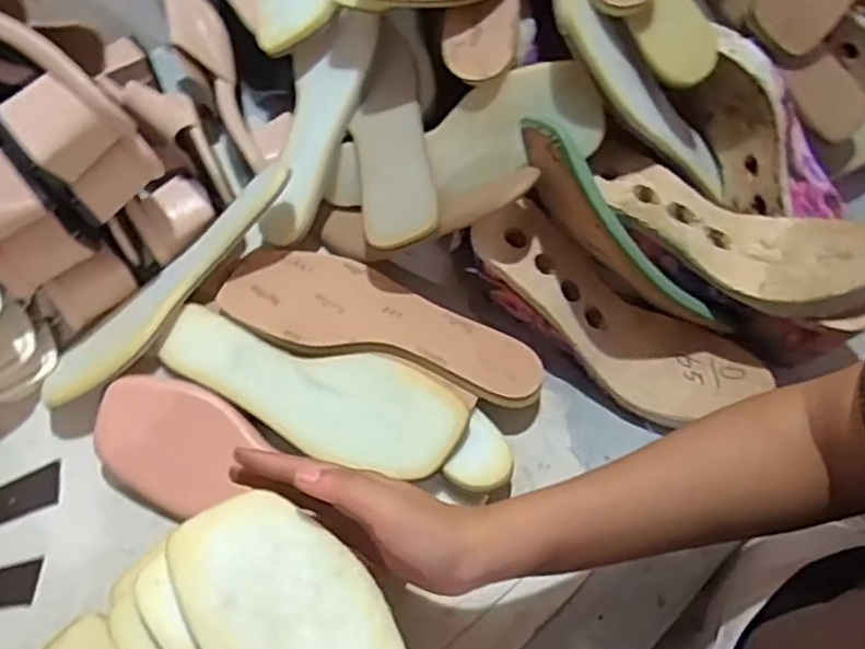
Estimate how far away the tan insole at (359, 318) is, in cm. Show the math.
Edge pixels: (221, 284), (545, 372)
Real size: about 25.1 cm
Size in pixels = sqrt((545 - 221)^2 + (372 - 284)^2) = 336 px
Focal length: about 720 px
Depth = focal length * real size / size in pixels = 720 * 25.1 / 336 = 53.8 cm
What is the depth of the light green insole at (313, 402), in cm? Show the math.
Edge pixels: (158, 352), (462, 437)
Real size: about 22.5 cm
Size in pixels = sqrt((462 - 158)^2 + (437 - 352)^2) = 316 px
Depth = focal length * real size / size in pixels = 720 * 22.5 / 316 = 51.3 cm
